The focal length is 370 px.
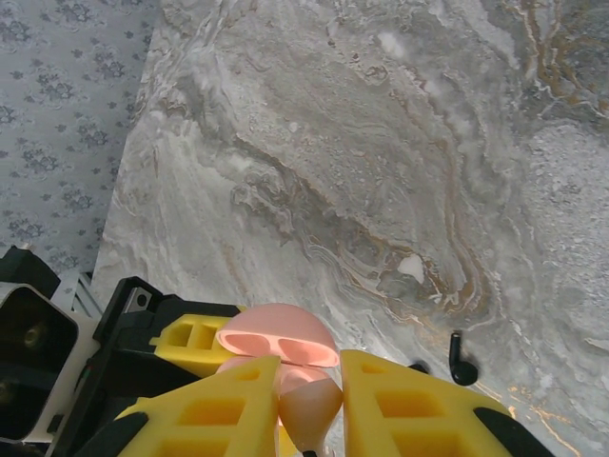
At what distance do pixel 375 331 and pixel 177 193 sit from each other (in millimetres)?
325

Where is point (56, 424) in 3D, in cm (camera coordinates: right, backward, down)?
(-9.6, -14.2, 7.5)

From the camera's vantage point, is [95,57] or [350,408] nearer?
[350,408]

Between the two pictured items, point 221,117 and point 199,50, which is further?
point 199,50

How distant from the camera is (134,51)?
61.5cm

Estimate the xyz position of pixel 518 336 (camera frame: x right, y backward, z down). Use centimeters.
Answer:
(13.1, -22.7, 6.6)

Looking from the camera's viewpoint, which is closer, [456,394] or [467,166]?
[456,394]

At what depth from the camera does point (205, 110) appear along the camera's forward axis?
46.2 centimetres

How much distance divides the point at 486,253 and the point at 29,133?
642 millimetres

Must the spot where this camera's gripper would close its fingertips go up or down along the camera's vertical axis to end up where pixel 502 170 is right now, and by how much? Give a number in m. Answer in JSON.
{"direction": "up", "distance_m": 0.073}

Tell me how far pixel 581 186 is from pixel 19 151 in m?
0.69

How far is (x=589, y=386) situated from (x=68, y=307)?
77.7 cm

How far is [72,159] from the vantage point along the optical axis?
0.61 metres

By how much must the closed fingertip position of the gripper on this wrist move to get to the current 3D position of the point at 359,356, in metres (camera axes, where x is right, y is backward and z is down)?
(0.011, 0.007, -0.006)

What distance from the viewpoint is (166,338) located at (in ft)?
0.52

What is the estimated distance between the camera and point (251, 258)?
38.7cm

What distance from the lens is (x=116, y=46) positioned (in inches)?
23.36

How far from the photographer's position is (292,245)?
352 mm

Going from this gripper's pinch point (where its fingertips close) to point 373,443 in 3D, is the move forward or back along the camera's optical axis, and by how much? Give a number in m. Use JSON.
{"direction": "back", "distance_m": 0.039}

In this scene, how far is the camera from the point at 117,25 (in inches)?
22.99

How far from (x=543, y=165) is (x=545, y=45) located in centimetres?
7.6

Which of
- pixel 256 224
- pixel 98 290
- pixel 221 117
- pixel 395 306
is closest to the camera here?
pixel 395 306

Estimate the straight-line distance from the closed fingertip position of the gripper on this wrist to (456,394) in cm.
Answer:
3.8

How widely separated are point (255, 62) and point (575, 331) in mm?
375

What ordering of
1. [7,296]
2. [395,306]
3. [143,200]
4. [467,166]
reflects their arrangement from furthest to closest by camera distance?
1. [143,200]
2. [395,306]
3. [467,166]
4. [7,296]

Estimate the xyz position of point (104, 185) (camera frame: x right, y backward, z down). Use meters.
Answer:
(-0.360, -0.660, -0.078)

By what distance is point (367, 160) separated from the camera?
0.31 metres
